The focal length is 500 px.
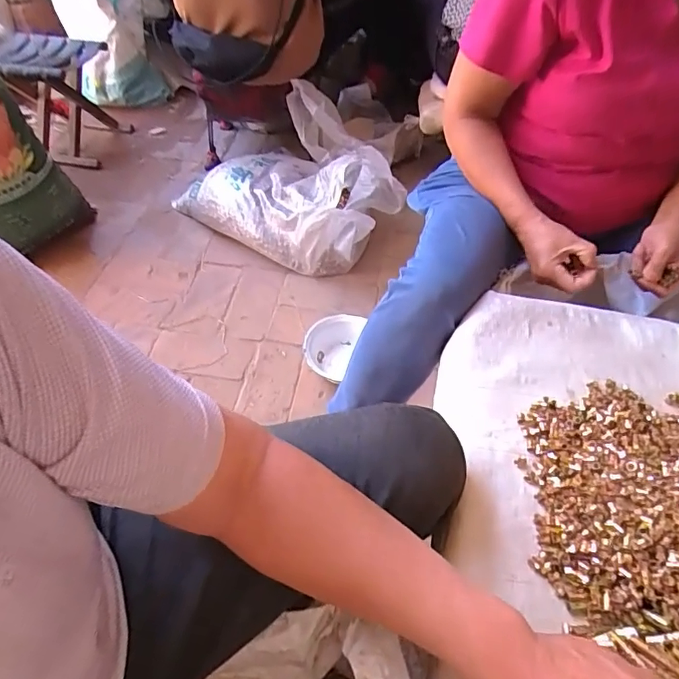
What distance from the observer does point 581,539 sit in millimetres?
465

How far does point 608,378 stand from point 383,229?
0.869 m

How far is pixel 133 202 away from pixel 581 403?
1.318 meters

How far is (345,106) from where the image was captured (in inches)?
61.82

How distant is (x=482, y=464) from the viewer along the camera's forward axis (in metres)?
0.524

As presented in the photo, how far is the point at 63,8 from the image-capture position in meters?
1.486

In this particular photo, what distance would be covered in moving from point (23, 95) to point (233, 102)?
25.77 inches

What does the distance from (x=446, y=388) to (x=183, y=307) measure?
786 mm

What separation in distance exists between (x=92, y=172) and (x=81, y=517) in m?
1.480

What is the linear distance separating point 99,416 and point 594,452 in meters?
0.479

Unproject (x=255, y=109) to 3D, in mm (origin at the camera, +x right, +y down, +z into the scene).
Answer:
(-231, -633, 1371)

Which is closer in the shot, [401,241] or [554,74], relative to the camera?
[554,74]

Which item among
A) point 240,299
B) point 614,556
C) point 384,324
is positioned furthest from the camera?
point 240,299

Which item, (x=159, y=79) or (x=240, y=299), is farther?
(x=159, y=79)

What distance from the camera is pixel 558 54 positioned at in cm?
69.3

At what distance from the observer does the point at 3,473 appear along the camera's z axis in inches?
9.29

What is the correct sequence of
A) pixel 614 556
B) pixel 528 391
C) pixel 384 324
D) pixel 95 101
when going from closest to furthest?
pixel 614 556 → pixel 528 391 → pixel 384 324 → pixel 95 101

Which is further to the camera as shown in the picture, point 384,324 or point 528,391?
point 384,324

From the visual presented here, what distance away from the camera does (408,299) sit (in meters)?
0.650

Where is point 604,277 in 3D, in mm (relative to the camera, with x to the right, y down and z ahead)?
(437, -101, 819)

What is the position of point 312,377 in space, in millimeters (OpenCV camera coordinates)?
(-57, 80, 1046)

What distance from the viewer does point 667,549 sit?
0.437 meters

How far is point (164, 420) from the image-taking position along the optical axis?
0.302 m
